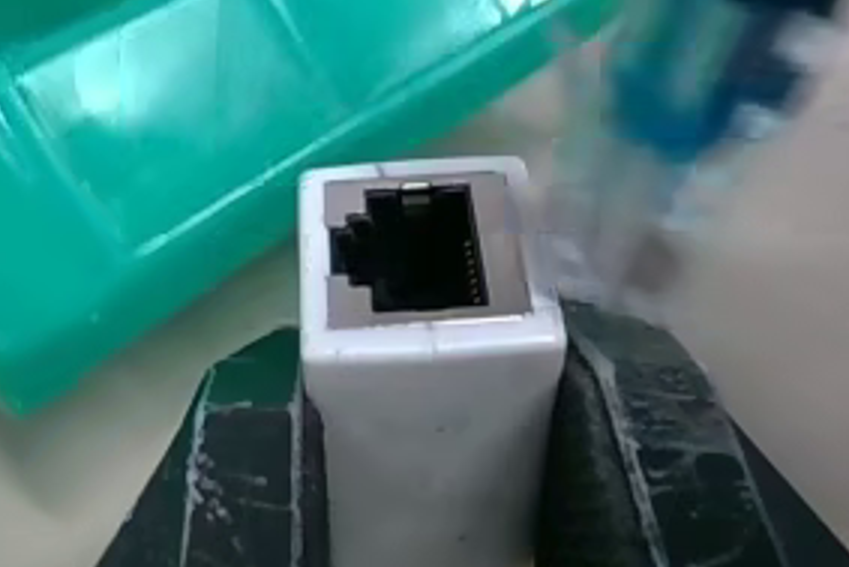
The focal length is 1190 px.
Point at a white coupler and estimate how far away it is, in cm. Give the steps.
Location: (433, 367)
Edges: (315, 405), (554, 397)
Apparent size = √((554 - 315)² + (405 - 397)²) = 239 px
Real size ≈ 1.7 cm
Distance = focal length × real size / apparent size = 1190 × 1.7 / 239 = 8.5 cm
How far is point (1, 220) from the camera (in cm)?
8.7
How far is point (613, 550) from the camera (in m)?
0.066
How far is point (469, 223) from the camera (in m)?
0.093
